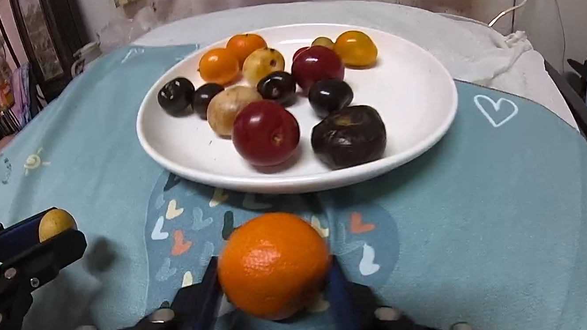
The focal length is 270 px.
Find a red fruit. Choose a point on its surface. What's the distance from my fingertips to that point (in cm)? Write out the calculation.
Where the fingertips would meet: at (277, 269), depth ≈ 12.9 cm
Red fruit: at (265, 130), depth ≈ 14.2 cm
Ahead = object depth - fingertip depth = 14.2 - 12.9 = 1.3 cm
Right of the fingertips ≈ -0.6 cm
Down from the fingertips ≈ -7.1 cm
Straight-line distance = √(ahead² + right² + down²) = √(1.3² + (-0.6)² + (-7.1)²) = 7.2 cm
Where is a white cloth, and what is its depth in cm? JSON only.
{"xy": [476, 55], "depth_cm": 24.0}
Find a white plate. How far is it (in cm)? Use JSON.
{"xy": [412, 90], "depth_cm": 18.7}
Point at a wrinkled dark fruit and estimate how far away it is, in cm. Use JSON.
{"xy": [351, 136], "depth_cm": 13.6}
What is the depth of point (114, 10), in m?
0.964
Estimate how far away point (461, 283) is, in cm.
10.1
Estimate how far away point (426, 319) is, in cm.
9.7
